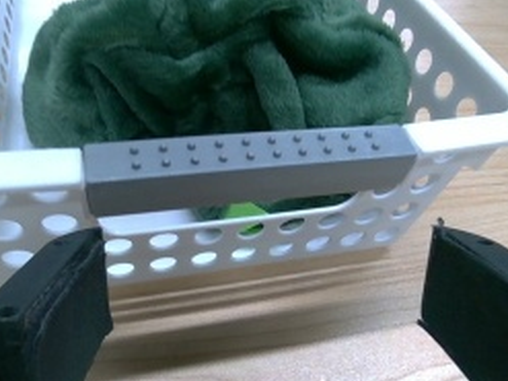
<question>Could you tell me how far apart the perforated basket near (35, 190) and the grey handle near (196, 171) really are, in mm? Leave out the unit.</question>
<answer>34</answer>
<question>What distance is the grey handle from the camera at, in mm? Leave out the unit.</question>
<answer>98</answer>
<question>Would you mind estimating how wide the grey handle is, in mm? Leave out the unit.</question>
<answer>16</answer>
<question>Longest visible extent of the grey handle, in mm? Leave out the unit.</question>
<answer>78</answer>
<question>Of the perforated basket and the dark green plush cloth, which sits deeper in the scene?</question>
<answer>dark green plush cloth</answer>
